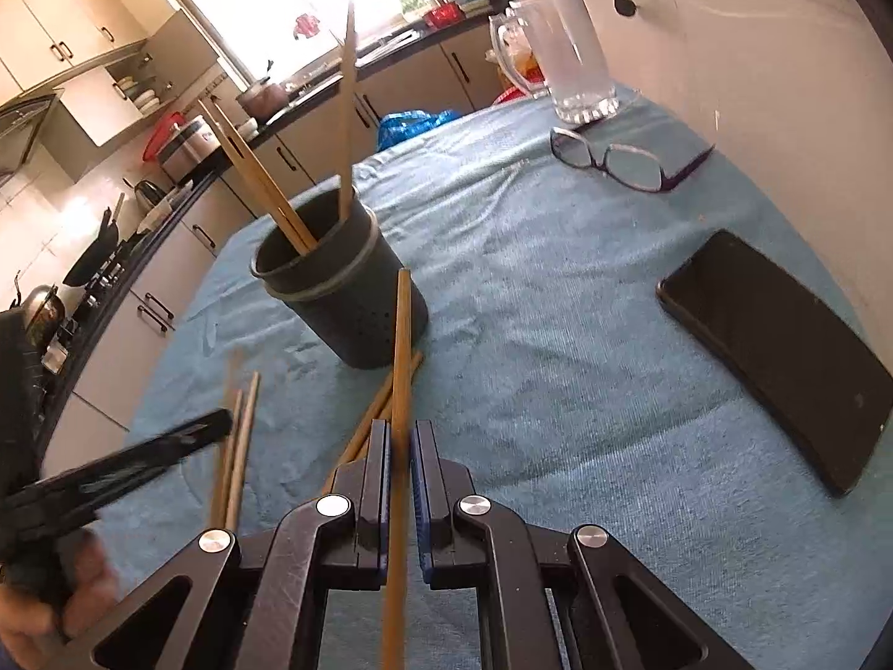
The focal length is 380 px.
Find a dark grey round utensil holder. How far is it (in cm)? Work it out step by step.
Position in the image: (340, 287)
Endpoints: (307, 323), (384, 238)
Apparent span = √((384 − 307)² + (323 − 238)²) = 115 px
True span ≈ 6.9 cm
Distance from the camera = focal length × true span / apparent span = 380 × 6.9 / 115 = 22.8 cm
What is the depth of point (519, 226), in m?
0.278
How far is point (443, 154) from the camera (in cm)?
43.4
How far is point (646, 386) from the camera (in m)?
0.156
